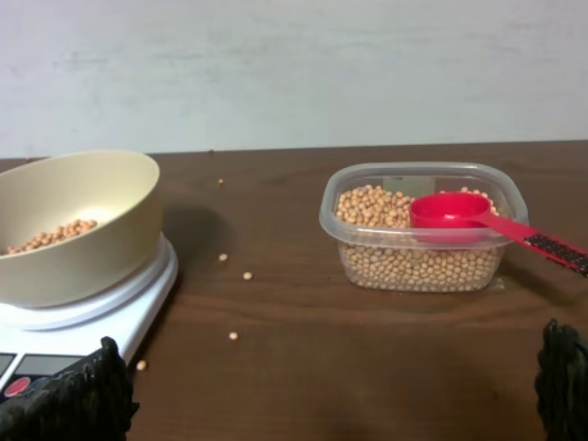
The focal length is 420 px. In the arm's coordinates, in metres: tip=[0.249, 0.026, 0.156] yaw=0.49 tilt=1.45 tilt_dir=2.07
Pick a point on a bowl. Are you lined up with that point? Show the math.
Bowl: pixel (91, 185)
Spot straight below the gripper: below the image
Offset right in the image: about -0.229 m
Offset up in the image: about 0.295 m
Image right, in the arm's axes = (cos(yaw), sin(yaw)) = (cos(0.49), sin(0.49)) = (0.882, 0.471)
Image up, in the arm's axes = (-sin(yaw), cos(yaw)) = (-0.471, 0.882)
Move = offset right * image right + offset up * image up = -0.229 * (0.882, 0.471) + 0.295 * (-0.471, 0.882) = (-0.341, 0.152) m
Goal = tip + move = (0.249, 0.026) + (-0.341, 0.152) = (-0.092, 0.178) m
Distance to move = sqrt((-0.341)^2 + 0.152^2) = 0.373 m
Lined up (within 0.02 m)? 0.373 >= 0.02, so no
